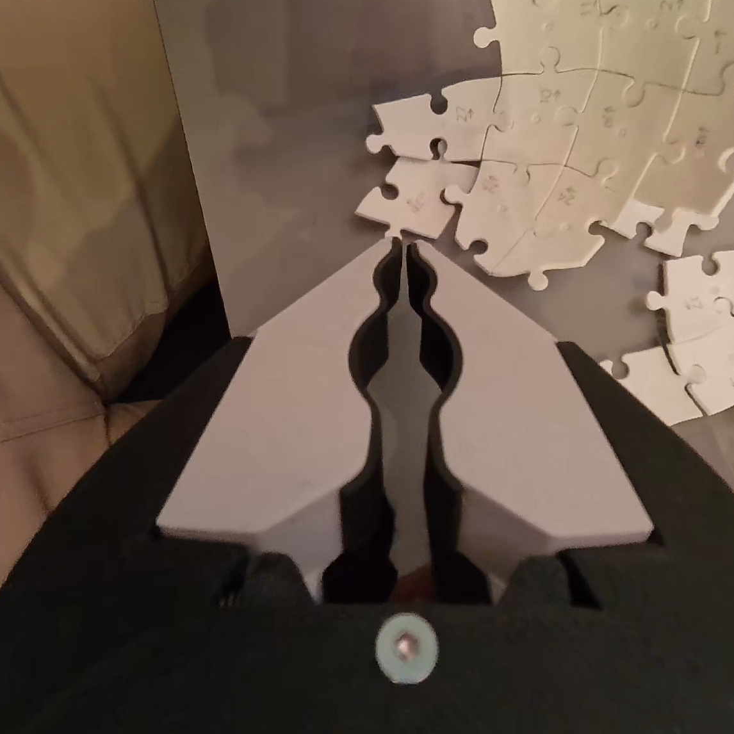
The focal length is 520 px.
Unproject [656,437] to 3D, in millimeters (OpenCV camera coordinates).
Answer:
(43, 10, 76)

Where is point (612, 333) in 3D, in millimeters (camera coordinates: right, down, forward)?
(77, -11, 156)

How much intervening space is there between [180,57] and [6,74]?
0.338 ft

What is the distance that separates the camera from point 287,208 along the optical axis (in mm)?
169

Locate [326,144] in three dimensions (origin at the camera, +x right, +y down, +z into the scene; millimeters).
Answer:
(-13, -75, 165)

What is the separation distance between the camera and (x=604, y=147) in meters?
0.14

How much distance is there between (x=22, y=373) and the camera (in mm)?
238

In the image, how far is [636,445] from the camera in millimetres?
75

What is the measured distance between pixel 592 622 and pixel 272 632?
3.2 centimetres

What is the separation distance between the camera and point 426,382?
16.6 cm

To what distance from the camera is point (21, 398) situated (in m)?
0.24

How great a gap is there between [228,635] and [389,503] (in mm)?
119

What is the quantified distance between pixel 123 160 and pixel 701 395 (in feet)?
0.83

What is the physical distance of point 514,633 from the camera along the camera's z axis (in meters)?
0.05

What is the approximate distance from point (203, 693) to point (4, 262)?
244mm

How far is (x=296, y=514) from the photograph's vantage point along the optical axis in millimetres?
70

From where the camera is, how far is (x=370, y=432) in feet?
0.26
